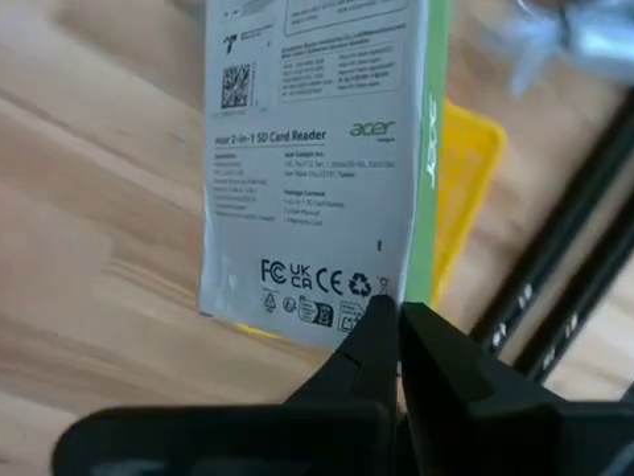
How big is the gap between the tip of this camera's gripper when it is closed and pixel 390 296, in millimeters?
6

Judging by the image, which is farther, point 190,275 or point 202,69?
point 190,275

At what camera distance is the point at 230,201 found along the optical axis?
145mm

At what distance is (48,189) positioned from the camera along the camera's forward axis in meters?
0.261

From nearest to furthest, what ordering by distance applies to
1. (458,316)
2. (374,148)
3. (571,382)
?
(374,148) → (458,316) → (571,382)

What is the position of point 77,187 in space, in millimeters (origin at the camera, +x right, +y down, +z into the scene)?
(-138, -29, 263)

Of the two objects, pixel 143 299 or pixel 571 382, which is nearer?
pixel 143 299

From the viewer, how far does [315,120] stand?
0.120 meters

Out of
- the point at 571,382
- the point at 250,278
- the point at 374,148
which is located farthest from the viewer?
the point at 571,382

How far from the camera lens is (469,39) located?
27.0 centimetres

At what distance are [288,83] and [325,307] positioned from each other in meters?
0.065

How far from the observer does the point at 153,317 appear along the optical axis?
295 millimetres

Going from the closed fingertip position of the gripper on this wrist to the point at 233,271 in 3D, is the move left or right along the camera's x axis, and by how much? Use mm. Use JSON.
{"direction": "left", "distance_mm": 49}

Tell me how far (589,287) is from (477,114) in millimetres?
176

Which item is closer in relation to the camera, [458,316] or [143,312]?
[143,312]

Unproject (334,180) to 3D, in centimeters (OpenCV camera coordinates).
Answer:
(0.5, -1.5, 11.6)

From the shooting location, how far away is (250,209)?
139 mm

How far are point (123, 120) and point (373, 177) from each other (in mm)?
200

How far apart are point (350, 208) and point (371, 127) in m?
0.021

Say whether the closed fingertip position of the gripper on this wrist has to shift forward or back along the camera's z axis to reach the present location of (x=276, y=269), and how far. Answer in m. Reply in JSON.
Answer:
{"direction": "forward", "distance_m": 0.025}

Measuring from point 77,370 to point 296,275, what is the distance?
24.0 centimetres

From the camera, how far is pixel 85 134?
0.838 ft

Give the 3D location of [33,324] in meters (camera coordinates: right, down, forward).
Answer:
(-0.174, 0.054, 0.284)

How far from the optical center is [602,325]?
1.186ft

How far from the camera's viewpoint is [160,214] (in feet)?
0.904

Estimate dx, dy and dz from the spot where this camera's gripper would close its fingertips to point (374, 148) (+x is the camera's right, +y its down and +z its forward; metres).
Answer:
(-0.007, -0.042, 0.001)

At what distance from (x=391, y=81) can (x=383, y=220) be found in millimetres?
34
